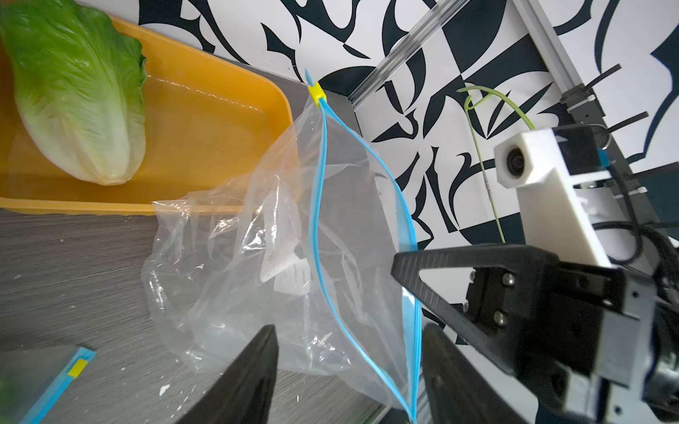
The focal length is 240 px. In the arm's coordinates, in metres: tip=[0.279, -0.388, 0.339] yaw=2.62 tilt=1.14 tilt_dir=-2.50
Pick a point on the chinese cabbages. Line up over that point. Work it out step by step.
Chinese cabbages: pixel (77, 99)
Spot straight below the gripper: (187, 344)
Gap right in the picture: about -0.171 m
Gap up in the picture: about 0.201 m
Picture right, in the arm's axes = (cos(yaw), sin(yaw)) = (cos(2.62), sin(2.62)) = (-0.867, 0.498)
Picture up, in the arm's axes = (-sin(yaw), cos(yaw)) = (-0.498, -0.867)
Move = gap right * picture right + gap up * picture up = -0.171 * (-0.867, 0.498) + 0.201 * (-0.498, -0.867) = (0.048, -0.259) m
Goal = tip + move = (0.279, -0.388) + (0.048, -0.259) = (0.327, -0.647) m
Distance to move = sqrt(0.048^2 + (-0.259)^2) = 0.263 m
Lined up before the move (within 0.02 m)? 0.263 >= 0.02, so no
